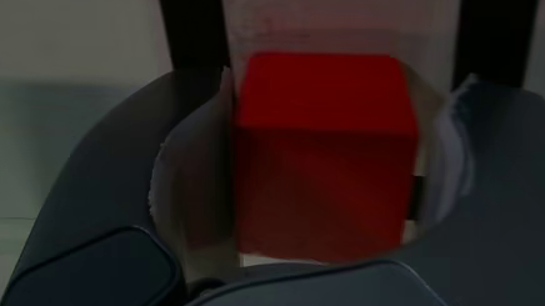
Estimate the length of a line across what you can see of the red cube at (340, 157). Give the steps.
Physical size ≈ 3.9 cm
Edges: (234, 157), (415, 157)
Size in pixels = 415 - 234 = 181 px
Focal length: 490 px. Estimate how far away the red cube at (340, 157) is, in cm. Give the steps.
Depth = focal length · physical size / size in pixels = 490 · 3.9 / 181 = 10.6 cm
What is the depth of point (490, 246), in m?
0.06
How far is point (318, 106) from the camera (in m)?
0.11
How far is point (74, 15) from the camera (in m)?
0.14
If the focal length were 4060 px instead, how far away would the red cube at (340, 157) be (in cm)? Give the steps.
Depth = focal length · physical size / size in pixels = 4060 · 3.9 / 181 = 87.5 cm
